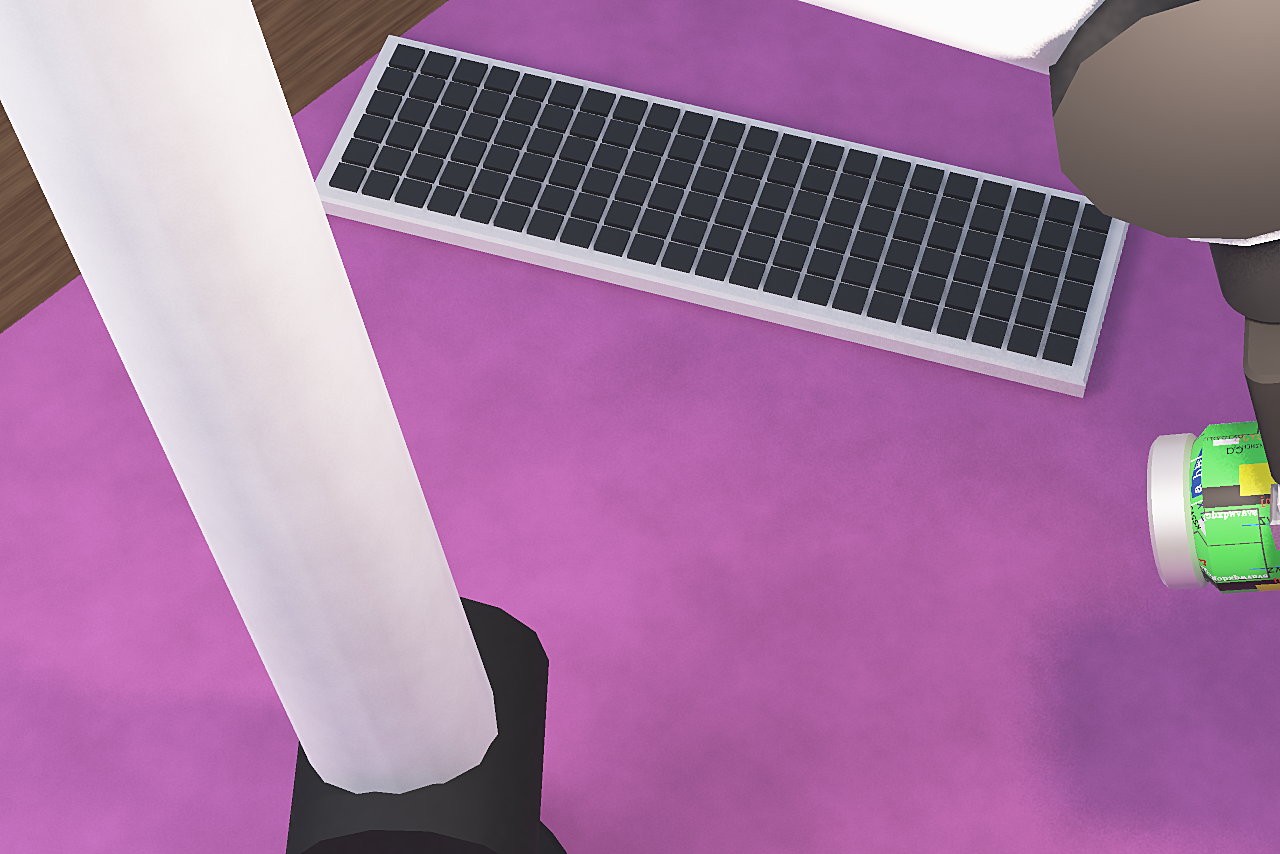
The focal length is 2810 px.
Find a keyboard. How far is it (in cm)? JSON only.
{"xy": [729, 213], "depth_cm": 153.0}
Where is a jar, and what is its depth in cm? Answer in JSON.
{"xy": [1212, 510], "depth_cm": 97.2}
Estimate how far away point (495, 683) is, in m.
1.137
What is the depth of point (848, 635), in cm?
138.9
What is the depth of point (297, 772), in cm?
114.3
